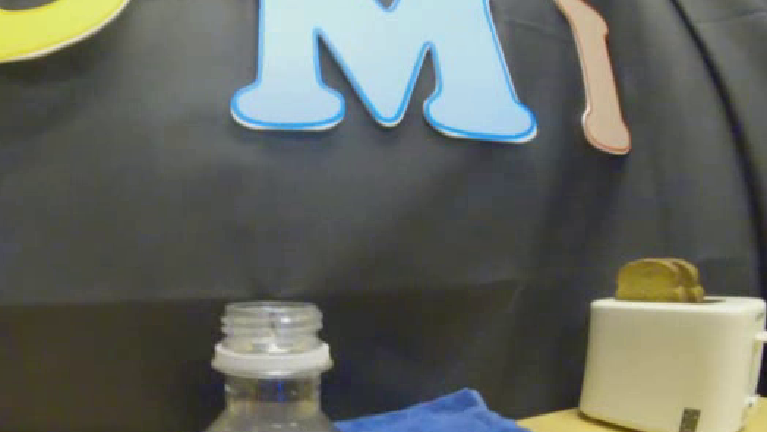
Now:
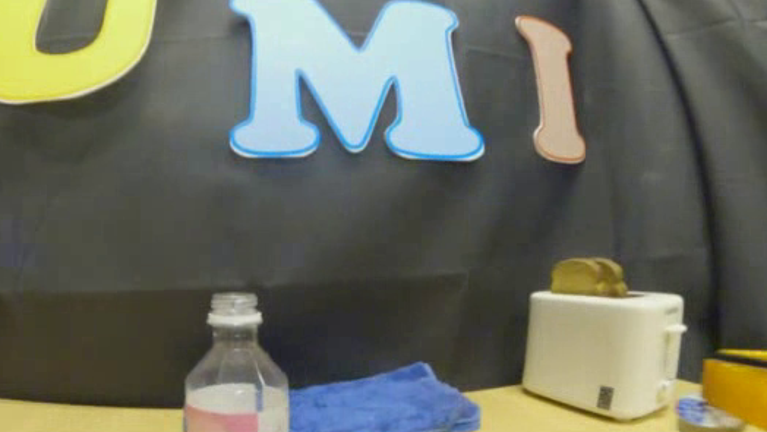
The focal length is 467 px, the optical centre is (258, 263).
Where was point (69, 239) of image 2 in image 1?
[24, 232]
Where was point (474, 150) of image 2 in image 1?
[526, 129]
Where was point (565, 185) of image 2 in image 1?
[613, 178]
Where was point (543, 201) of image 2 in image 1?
[592, 196]
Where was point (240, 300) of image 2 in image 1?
[285, 319]
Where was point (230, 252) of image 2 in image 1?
[234, 248]
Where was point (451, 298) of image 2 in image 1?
[502, 308]
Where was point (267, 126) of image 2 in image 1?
[279, 91]
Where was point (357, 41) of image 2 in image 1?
[385, 2]
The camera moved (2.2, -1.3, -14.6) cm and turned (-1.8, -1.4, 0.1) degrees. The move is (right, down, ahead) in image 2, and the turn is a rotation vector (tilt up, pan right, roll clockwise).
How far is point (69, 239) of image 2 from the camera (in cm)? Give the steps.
In image 1: (24, 232)
Lens distortion: too large to triangulate
Depth by eye ≈ 59.7 cm
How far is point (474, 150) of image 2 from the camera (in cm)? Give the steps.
In image 1: (526, 129)
Lens distortion: too large to triangulate
Depth by eye ≈ 65.3 cm
